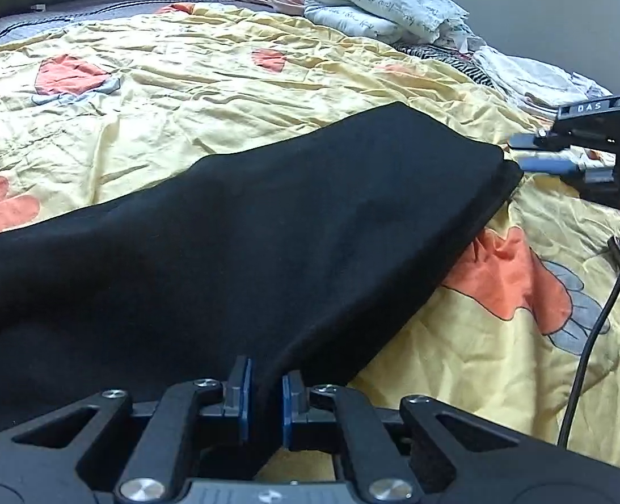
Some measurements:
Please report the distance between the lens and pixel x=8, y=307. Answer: 155 millimetres
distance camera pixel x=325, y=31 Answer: 735 millimetres
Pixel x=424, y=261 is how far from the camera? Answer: 225 millimetres
